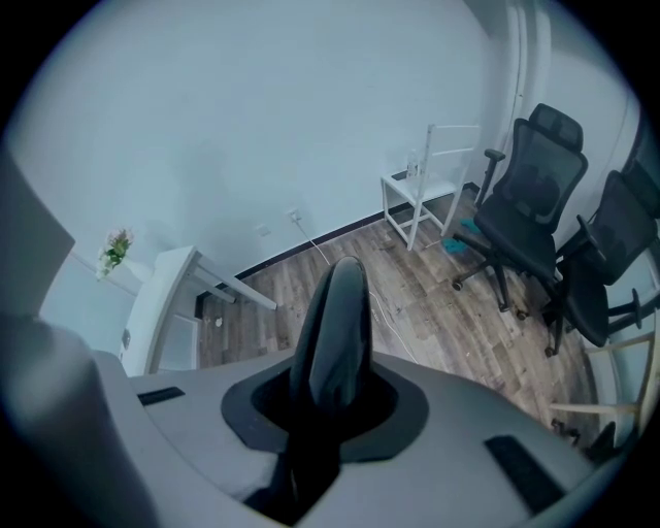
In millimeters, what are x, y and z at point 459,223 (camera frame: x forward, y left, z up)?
(1143, -1161, 412)

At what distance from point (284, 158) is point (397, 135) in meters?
0.757

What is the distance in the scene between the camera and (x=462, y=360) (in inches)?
27.22

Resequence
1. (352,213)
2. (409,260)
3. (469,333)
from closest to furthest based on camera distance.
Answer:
(469,333)
(409,260)
(352,213)

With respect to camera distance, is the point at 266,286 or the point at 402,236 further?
the point at 266,286

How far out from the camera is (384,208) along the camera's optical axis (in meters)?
1.284

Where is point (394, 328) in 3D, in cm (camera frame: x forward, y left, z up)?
(91.0, -40.1, -37.8)

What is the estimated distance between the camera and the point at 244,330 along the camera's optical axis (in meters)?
1.158

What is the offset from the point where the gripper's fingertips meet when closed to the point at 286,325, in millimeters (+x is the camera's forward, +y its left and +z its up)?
(993, 326, -369)

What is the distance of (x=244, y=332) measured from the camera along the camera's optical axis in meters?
1.149

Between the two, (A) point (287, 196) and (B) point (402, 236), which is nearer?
(A) point (287, 196)

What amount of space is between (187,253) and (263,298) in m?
0.607

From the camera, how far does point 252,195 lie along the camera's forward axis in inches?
34.92

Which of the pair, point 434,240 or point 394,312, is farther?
point 434,240

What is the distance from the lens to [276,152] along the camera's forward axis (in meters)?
0.733

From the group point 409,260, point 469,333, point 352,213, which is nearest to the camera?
point 469,333

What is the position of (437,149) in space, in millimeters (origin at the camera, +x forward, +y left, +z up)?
(540, -503, 565)

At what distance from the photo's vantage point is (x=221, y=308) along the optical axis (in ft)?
4.378

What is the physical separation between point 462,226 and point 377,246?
0.822m

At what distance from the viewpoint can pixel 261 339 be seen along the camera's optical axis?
42.76 inches

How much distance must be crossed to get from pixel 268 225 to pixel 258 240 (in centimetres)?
17.4

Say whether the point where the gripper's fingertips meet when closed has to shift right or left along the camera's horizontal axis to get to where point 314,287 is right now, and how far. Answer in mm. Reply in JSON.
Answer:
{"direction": "left", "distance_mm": 125}

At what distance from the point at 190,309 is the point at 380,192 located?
2.141m

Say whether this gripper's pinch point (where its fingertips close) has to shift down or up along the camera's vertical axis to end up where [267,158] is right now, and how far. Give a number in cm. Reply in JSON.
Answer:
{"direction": "up", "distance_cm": 68.4}

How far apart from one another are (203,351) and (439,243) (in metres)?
2.331

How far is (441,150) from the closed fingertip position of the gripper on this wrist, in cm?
92.5

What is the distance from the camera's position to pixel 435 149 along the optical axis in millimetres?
534
